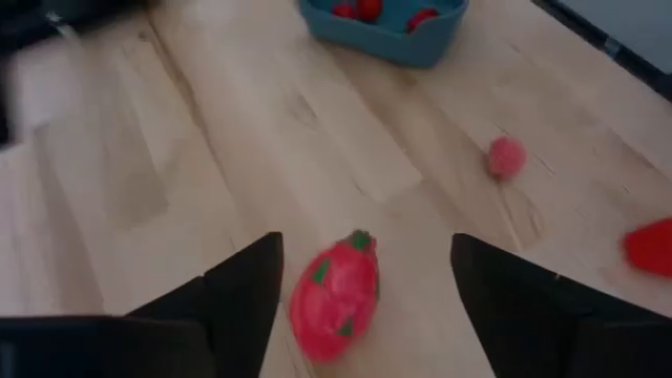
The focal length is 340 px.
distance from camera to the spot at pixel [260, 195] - 10.4 in
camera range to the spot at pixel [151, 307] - 2.4 in
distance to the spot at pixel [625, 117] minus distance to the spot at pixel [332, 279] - 3.2 in
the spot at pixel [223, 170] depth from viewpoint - 10.9 in
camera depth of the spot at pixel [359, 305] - 7.2 in
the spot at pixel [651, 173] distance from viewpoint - 9.6 in
